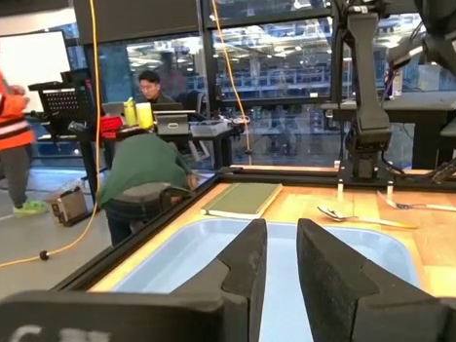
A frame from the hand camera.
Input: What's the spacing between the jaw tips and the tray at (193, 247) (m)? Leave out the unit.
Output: 0.418
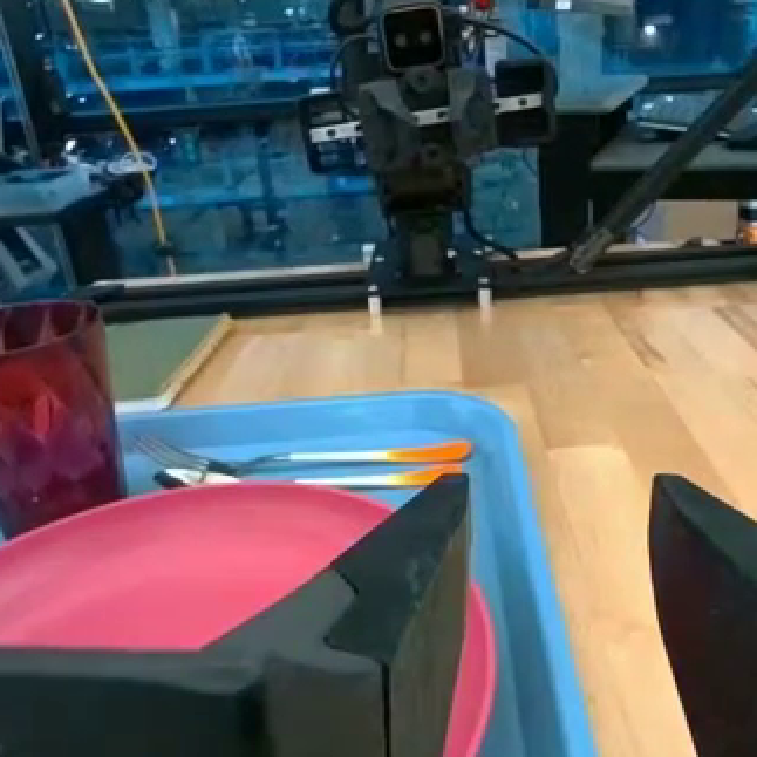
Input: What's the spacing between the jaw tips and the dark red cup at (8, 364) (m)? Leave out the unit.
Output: 0.354
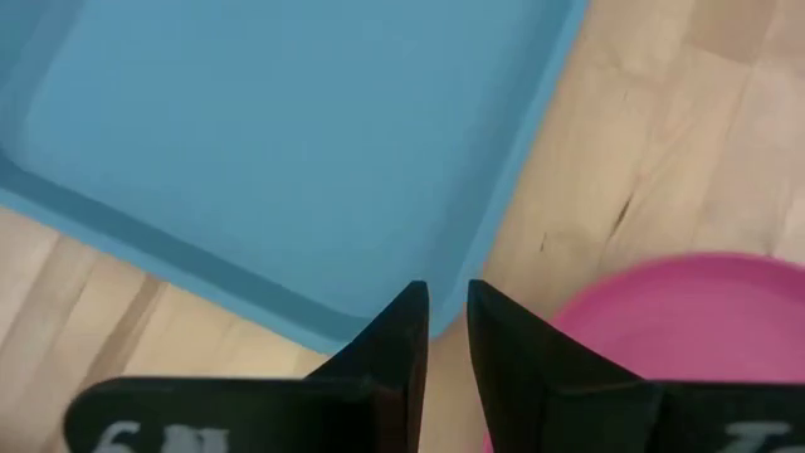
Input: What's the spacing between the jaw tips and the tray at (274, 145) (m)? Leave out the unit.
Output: 0.204
